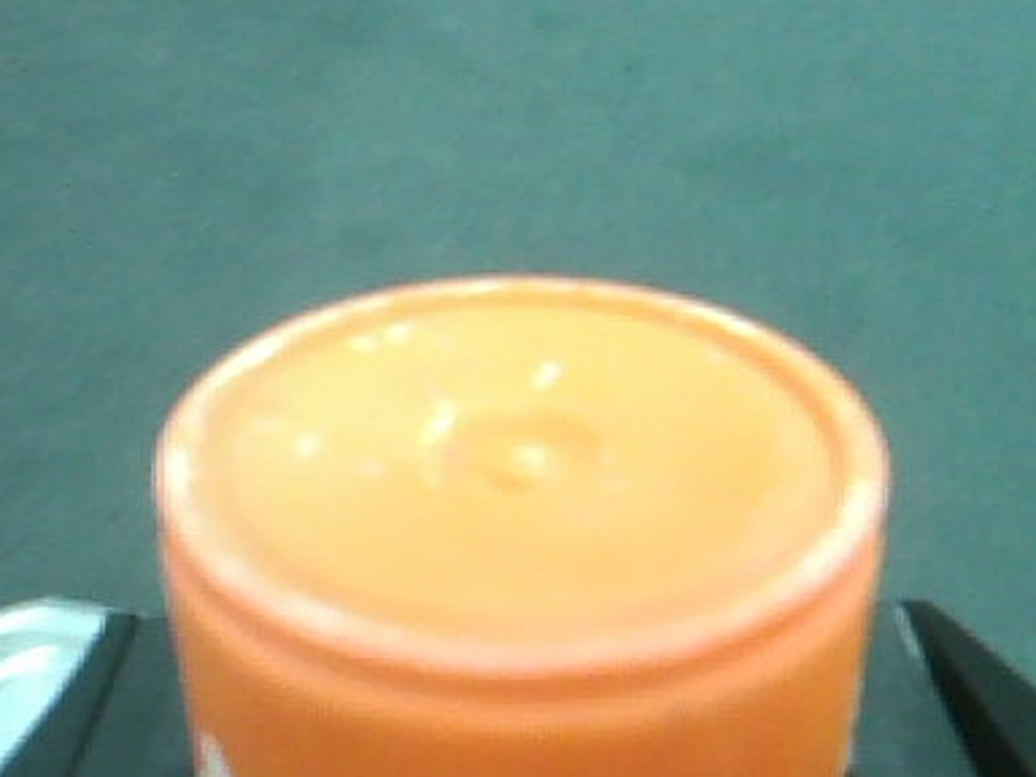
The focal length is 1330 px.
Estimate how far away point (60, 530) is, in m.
0.283
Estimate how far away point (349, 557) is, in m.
0.073
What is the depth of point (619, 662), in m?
0.068
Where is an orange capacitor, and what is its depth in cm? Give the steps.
Pixel: (522, 546)
Opposite edges: (179, 651), (861, 651)
Span in the image = 861 - 179 = 682 px
True span ≈ 3.9 cm
Depth = focal length × true span / span in the image = 1330 × 3.9 / 682 = 7.6 cm
